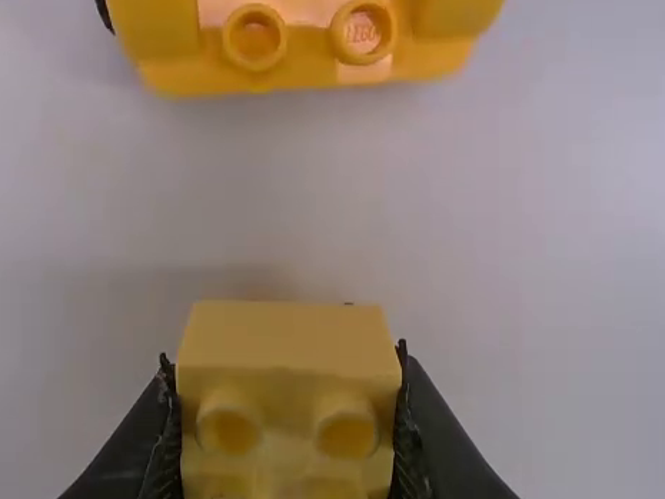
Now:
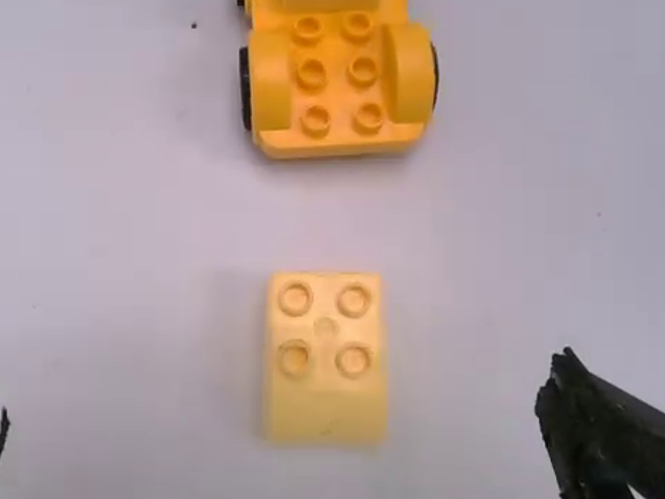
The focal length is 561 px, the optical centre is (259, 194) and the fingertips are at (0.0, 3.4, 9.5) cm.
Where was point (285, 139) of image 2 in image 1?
[186, 79]
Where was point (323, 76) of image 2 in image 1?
out of view
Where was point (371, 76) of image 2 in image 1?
out of view
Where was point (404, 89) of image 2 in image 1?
out of view
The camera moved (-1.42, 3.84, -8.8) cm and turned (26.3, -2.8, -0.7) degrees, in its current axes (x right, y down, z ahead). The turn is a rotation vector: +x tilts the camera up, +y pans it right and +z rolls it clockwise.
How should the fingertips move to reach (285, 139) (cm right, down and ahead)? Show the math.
In image 1: (186, 79)
Lens distortion: small
Corrected for the turn = (186, 79) rotated by (-26.3, 2.8, 0.7) degrees = (213, 341)
Parallax in y = 341 - 139 = 202 px
Pixels from centre = 341 - 194 = 147 px
Depth = (focal length × move down - pixels from centre × move ahead) / parallax = (561 × 3.84 - 147 × (-8.8)) / 202 = (2154.24 - (-1293.6)) / 202 = 3447.84 / 202 = 17.1 cm
Right of the camera = (x - centre x) × depth / focal length = (285 - 259) × 17.1 / 561 = 0.8 cm
Down from the camera = (y - centre y) × depth / focal length = (139 - 194) × 17.1 / 561 = -1.7 cm
Offset = (right, down, depth) - fingertips = (0.8, -1.7, 17.1) - (0.0, 3.4, 9.5) = (0.8, -5.1, 7.6) cm
Is that point where the fingertips would close? no
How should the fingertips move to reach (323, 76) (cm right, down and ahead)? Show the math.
In image 1: out of view, so can't triangulate
Depth ≈ 17.4 cm
Right of the camera = (x - centre x) × depth / focal length = (323 - 259) × 17.4 / 561 = 2.0 cm
Down from the camera = (y - centre y) × depth / focal length = (76 - 194) × 17.4 / 561 = -3.7 cm
Offset = (right, down, depth) - fingertips = (2.0, -3.7, 17.4) - (0.0, 3.4, 9.5) = (2.0, -7.1, 7.9) cm
Is that point where the fingertips would close? no
